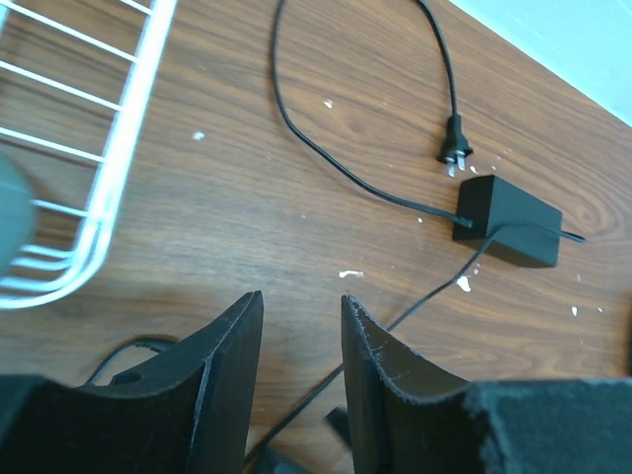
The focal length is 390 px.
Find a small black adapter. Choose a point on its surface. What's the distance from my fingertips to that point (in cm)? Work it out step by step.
Where the fingertips would meet: pixel (301, 303), depth ≈ 14.8 cm
Small black adapter: pixel (492, 202), depth ≈ 32.1 cm
Ahead = object depth − fingertip depth = 32.1 − 14.8 = 17.3 cm
Right of the fingertips ≈ 15.0 cm
Down from the fingertips ≈ -5.6 cm
Distance = √(ahead² + right² + down²) = √(17.3² + 15.0² + (-5.6)²) = 23.6 cm
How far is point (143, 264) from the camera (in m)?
0.225
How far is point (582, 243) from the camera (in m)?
0.453
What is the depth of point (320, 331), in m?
0.279
